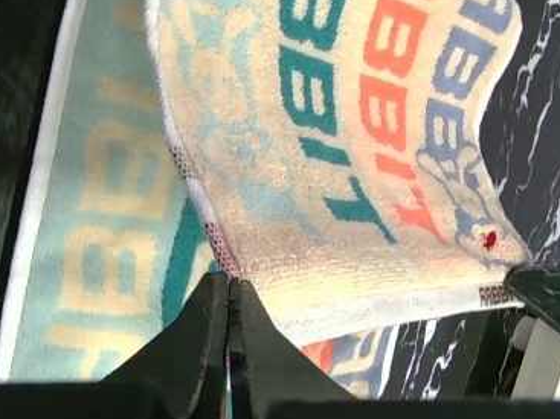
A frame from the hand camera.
Along the camera's viewing axis, the spot at pixel 395,209 is 273 mm out.
Along the camera's viewing axis, the spot at pixel 107,243 is 226 mm out.
Along the camera's viewing axis, the spot at pixel 415,357 is 417 mm out.
Along the camera's viewing axis, the spot at pixel 46,35 is 193 mm out.
Along the camera's viewing axis, the spot at pixel 489,37 is 344 mm out.
